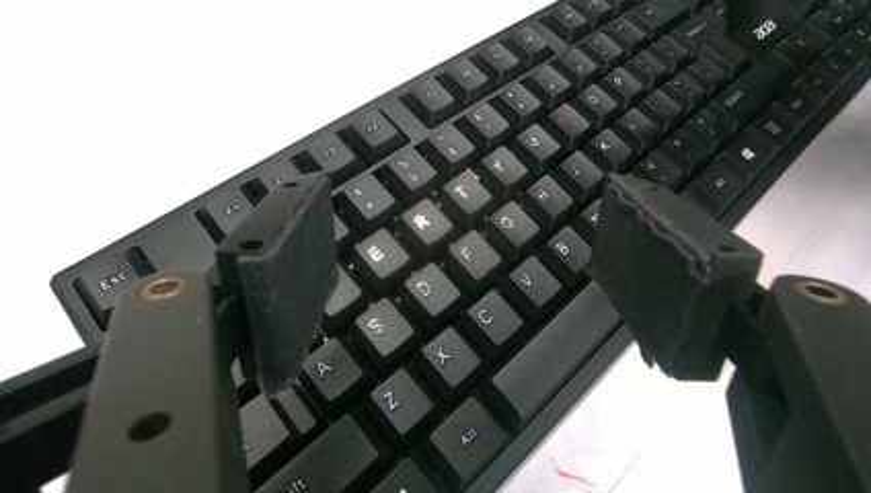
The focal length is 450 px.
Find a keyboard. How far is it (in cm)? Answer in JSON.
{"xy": [615, 87], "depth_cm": 19.3}
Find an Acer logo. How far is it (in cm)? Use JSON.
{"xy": [769, 25], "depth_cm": 23.2}
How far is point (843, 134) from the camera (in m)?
0.227
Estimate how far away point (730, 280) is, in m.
0.073
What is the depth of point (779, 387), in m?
0.061
